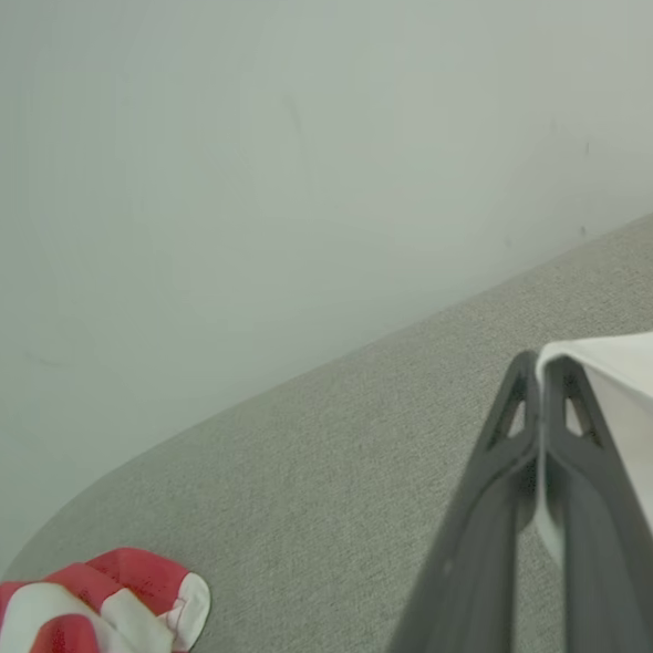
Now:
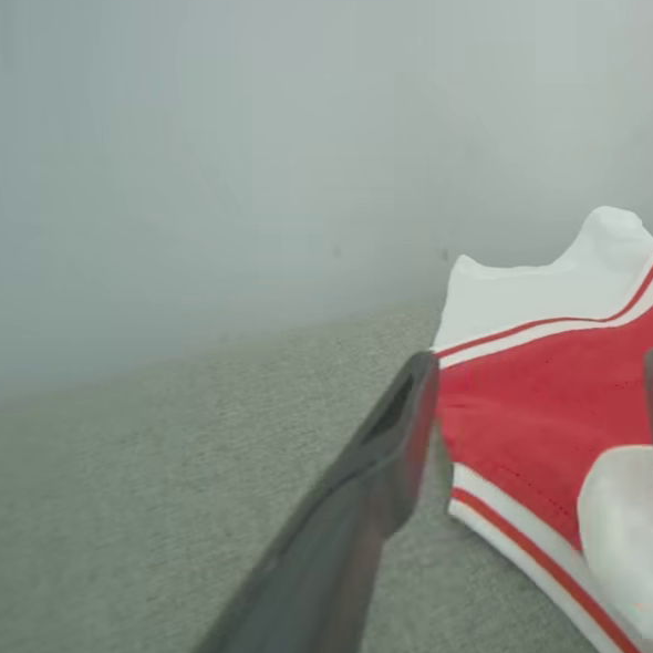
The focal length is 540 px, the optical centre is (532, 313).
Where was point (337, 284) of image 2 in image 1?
[513, 270]
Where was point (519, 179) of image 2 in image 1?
[629, 157]
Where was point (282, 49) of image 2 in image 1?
[448, 114]
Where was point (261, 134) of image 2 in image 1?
[446, 175]
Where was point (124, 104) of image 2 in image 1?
[365, 178]
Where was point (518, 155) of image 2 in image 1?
[623, 139]
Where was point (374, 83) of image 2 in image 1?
[509, 118]
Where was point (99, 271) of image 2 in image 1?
[368, 290]
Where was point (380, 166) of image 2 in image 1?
[525, 176]
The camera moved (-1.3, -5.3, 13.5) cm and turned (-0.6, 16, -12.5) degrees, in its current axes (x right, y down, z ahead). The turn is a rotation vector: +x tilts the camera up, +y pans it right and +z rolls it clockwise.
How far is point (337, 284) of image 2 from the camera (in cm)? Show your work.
Same point in image 1: (513, 270)
Lens distortion: small
Without the rotation = (513, 270) rotated by (0.6, -16, 12.5) degrees = (369, 242)
Parallax in y = 242 - 284 = -42 px
Pixels from centre = 242 - 313 = -71 px
Depth = (focal length · move down - pixels from centre · move ahead) / parallax = (540 · (-5.3) - (-71) · 13.5) / (-42) = (-2862 - (-958.5)) / (-42) = -1903.5 / (-42) = 45.3 cm
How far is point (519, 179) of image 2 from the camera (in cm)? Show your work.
Same point in image 1: (629, 157)
Lens distortion: small
Without the rotation = (629, 157) rotated by (0.6, -16, 12.5) degrees = (510, 162)
Parallax in y = 162 - 179 = -17 px
Pixels from centre = 162 - 313 = -151 px
Depth = (focal length · move down - pixels from centre · move ahead) / parallax = (540 · (-5.3) - (-151) · 13.5) / (-17) = (-2862 - (-2038.5)) / (-17) = -823.5 / (-17) = 48.4 cm
